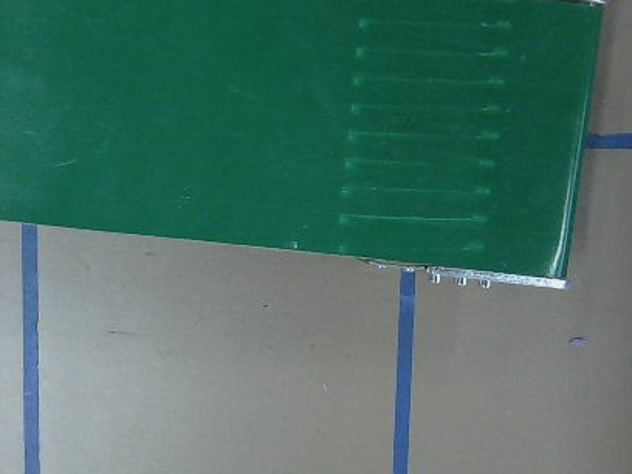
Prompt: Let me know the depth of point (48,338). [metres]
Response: approx. 0.462 m

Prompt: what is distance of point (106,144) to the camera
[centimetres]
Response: approx. 38.7 cm

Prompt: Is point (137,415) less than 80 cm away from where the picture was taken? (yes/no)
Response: yes

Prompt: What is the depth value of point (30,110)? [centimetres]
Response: approx. 38.4 cm

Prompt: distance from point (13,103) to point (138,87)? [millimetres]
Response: approx. 68 mm

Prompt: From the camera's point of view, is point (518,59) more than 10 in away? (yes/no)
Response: yes

